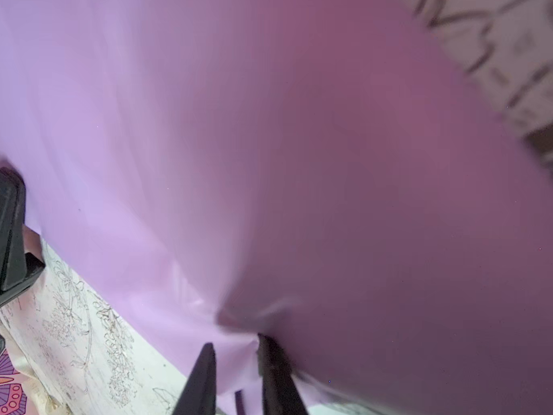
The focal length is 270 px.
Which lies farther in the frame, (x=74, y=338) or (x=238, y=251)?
(x=74, y=338)

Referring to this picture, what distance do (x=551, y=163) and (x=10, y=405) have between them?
997 millimetres

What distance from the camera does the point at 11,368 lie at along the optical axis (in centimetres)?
61.3

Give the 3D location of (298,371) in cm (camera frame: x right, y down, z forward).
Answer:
(0.7, 5.1, 9.3)

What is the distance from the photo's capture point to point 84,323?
20.3 centimetres

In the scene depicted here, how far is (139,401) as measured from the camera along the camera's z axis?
0.657 feet

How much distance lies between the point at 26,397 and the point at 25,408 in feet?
0.078

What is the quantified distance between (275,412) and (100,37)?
0.099m

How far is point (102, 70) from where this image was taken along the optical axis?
6.9 centimetres

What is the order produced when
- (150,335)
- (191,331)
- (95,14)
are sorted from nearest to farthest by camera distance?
(95,14), (191,331), (150,335)

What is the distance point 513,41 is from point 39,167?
0.180m

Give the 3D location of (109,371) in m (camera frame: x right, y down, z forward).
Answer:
(-0.144, 0.132, 0.216)

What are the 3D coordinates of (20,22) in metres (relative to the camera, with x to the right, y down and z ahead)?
(-0.083, -0.057, 0.076)

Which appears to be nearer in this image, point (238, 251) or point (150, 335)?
point (238, 251)

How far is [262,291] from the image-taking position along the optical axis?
86mm

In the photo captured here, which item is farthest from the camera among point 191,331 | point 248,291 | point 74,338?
point 74,338

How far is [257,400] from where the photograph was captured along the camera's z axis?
0.110 m

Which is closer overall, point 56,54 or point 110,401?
point 56,54

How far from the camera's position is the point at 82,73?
0.072 m

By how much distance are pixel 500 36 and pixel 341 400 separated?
0.092m

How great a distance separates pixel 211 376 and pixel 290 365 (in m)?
0.029

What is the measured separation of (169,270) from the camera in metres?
0.101

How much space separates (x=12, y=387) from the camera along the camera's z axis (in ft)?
1.972
